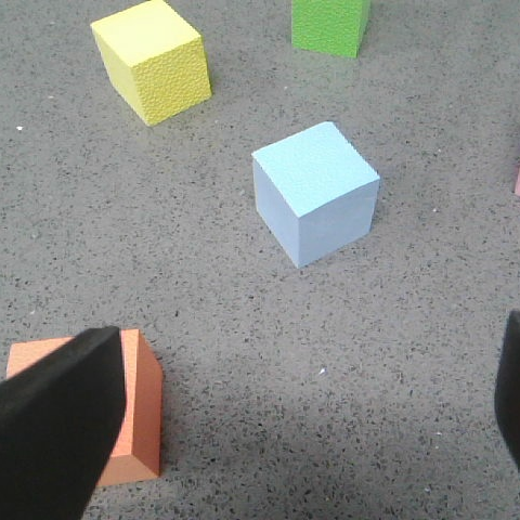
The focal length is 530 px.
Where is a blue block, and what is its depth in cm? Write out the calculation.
Pixel: (315, 186)
Endpoints: (288, 136), (344, 244)
Apparent size = √((344 − 288)² + (244 − 136)²) = 122 px
Real size ≈ 8.1 cm
Depth = focal length × real size ÷ apparent size = 530 × 8.1 ÷ 122 = 35.2 cm
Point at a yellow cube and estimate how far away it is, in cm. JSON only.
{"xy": [152, 51], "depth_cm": 38.6}
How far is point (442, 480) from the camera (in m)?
0.287
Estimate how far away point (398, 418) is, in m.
0.304
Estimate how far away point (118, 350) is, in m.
0.097
